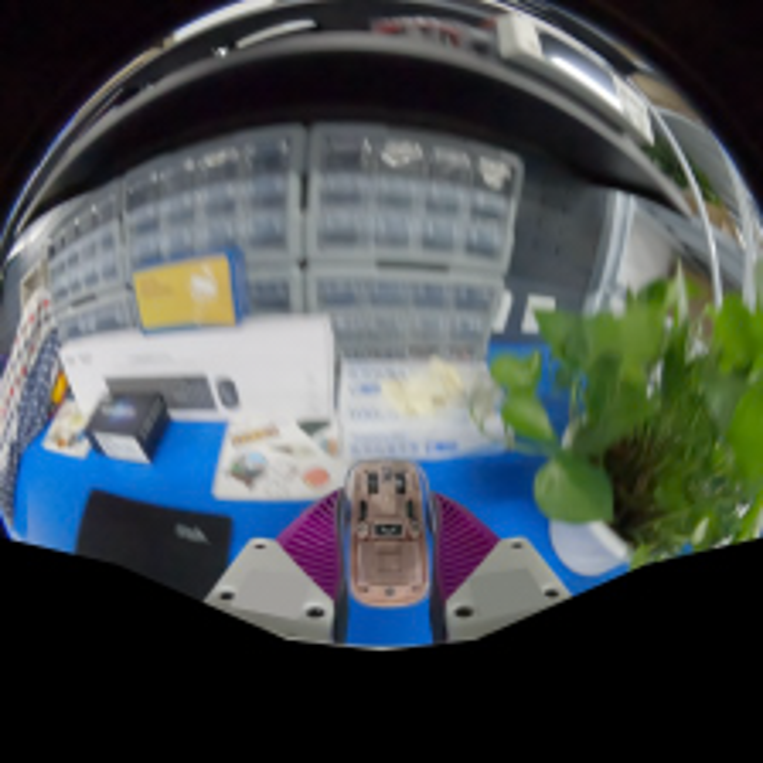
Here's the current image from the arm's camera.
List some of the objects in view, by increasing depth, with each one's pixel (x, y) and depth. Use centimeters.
1. yellow and blue box: [206, 291]; 28.5 cm
2. sticker sheet: [260, 461]; 34.0 cm

